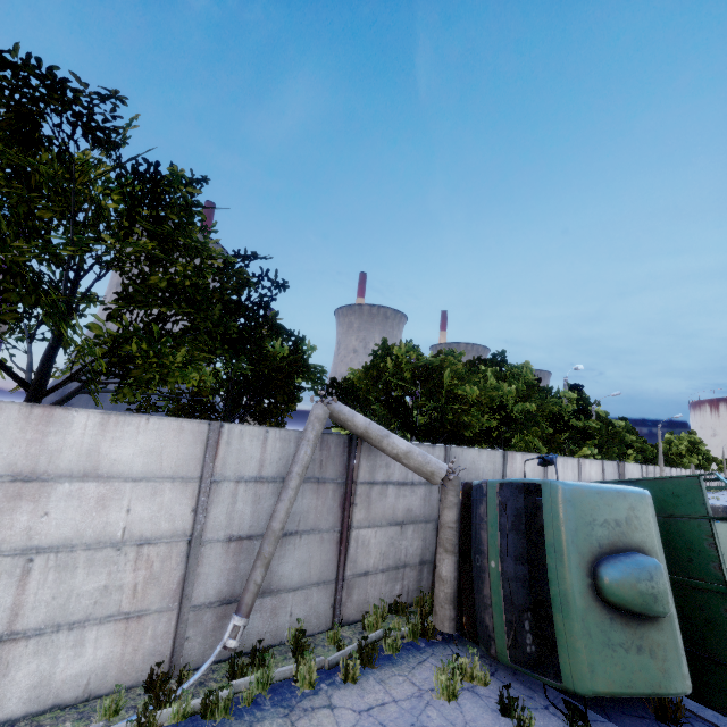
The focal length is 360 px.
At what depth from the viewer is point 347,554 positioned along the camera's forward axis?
7375 millimetres

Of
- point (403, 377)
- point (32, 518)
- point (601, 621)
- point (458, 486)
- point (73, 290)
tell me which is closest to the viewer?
point (32, 518)

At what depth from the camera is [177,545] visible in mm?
5641

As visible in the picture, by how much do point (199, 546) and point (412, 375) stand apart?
363 inches

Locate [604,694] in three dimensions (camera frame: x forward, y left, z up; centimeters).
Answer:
(488, -324, -444)

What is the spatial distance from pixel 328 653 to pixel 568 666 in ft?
12.4

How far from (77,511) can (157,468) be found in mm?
1046

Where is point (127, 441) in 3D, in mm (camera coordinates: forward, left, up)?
(5410, 3508, -1158)

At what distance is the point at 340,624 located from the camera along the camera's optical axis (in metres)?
7.21

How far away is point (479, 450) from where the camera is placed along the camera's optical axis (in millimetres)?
10422

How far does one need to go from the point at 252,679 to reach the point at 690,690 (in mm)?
6183

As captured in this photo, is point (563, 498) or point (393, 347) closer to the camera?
point (563, 498)

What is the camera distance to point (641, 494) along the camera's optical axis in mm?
5953

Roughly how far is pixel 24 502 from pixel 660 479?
9.89m

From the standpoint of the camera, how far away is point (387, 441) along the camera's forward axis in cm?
743

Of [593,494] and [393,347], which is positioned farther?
[393,347]

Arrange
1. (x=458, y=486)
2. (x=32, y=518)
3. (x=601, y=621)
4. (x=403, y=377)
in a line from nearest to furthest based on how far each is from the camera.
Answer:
(x=32, y=518) < (x=601, y=621) < (x=458, y=486) < (x=403, y=377)

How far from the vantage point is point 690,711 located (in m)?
5.64

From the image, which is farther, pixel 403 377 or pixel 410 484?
pixel 403 377

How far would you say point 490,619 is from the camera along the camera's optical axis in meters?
6.31

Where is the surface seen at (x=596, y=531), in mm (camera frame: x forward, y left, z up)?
(5609, -3602, -2586)

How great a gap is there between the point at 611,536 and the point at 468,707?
3314 mm

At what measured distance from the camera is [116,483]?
526cm
